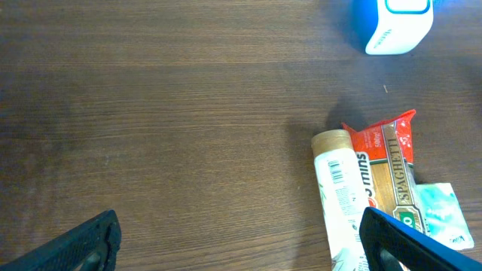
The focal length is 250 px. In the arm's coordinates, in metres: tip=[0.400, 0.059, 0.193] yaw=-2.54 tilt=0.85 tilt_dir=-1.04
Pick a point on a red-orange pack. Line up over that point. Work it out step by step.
Red-orange pack: pixel (382, 142)
Going straight down, the gripper lands at: (225, 231)
Offset right in the image ≈ 0.183 m
Offset up in the image ≈ 0.101 m
Image right, in the arm's axes = (cos(yaw), sin(yaw)) = (cos(-2.54), sin(-2.54)) = (-0.824, -0.566)
Image up, in the arm's axes = (-sin(yaw), cos(yaw)) = (0.566, -0.824)
Move = offset right × image right + offset up × image up = 0.183 × (-0.824, -0.566) + 0.101 × (0.566, -0.824) = (-0.094, -0.187) m
New position = tip + move = (0.400, 0.059) + (-0.094, -0.187) = (0.306, -0.128) m
Distance to move = √((-0.094)² + (-0.187)²) = 0.209 m
Already lined up (within 0.02 m)? 0.209 ≥ 0.02, so no
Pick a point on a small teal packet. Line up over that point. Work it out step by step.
Small teal packet: pixel (447, 230)
Going straight down, the gripper lands at: (225, 231)
Offset right in the image ≈ 0.256 m
Offset up in the image ≈ 0.002 m
Image right, in the arm's axes = (cos(yaw), sin(yaw)) = (cos(-2.54), sin(-2.54)) = (-0.824, -0.566)
Image up, in the arm's axes = (-sin(yaw), cos(yaw)) = (0.566, -0.824)
Move = offset right × image right + offset up × image up = 0.256 × (-0.824, -0.566) + 0.002 × (0.566, -0.824) = (-0.210, -0.147) m
New position = tip + move = (0.400, 0.059) + (-0.210, -0.147) = (0.190, -0.088) m
Distance to move = √((-0.210)² + (-0.147)²) = 0.256 m
Already lined up (within 0.02 m)? 0.256 ≥ 0.02, so no
